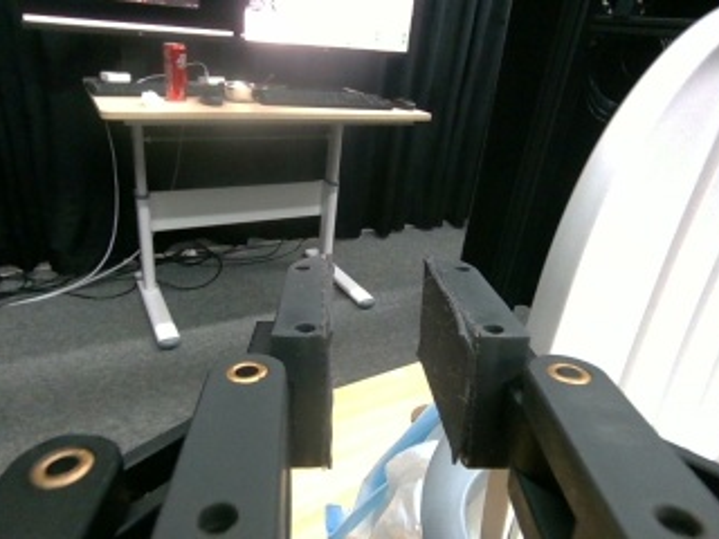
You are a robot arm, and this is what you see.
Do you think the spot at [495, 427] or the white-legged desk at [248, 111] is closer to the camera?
It looks like the spot at [495, 427] is nearer.
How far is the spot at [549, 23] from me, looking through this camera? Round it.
Approximately 1.3 m.
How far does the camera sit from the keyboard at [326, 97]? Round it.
The camera is 1.6 m from the keyboard at [326, 97].
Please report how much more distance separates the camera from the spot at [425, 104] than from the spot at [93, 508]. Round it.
Depth difference is 2.3 m.
